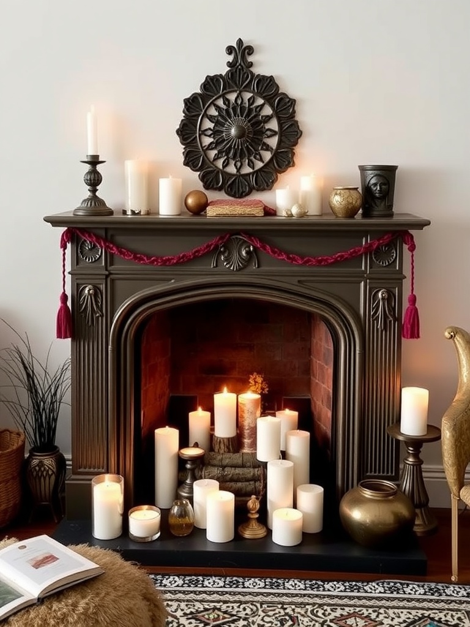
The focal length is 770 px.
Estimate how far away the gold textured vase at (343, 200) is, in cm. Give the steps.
Edges: (329, 202), (362, 202)
Real size ≈ 12.8 cm
Size in pixels = 362 - 329 = 33 px
Depth = focal length · real size / size in pixels = 770 · 12.8 / 33 = 298.7 cm
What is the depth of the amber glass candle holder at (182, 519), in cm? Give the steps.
Edges: (181, 498), (181, 537)
Real size ≈ 15.0 cm
Size in pixels = 537 - 498 = 39 px
Depth = focal length · real size / size in pixels = 770 · 15.0 / 39 = 296.2 cm
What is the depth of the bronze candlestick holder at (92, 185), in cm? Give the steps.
Edges: (94, 154), (94, 216)
Real size ≈ 24.7 cm
Size in pixels = 216 - 154 = 62 px
Depth = focal length · real size / size in pixels = 770 · 24.7 / 62 = 306.8 cm
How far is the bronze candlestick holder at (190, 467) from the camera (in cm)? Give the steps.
Edges: (195, 443), (180, 498)
Real size ≈ 23.9 cm
Size in pixels = √((195 - 180)² + (498 - 443)²) = 57 px
Depth = focal length · real size / size in pixels = 770 · 23.9 / 57 = 322.9 cm
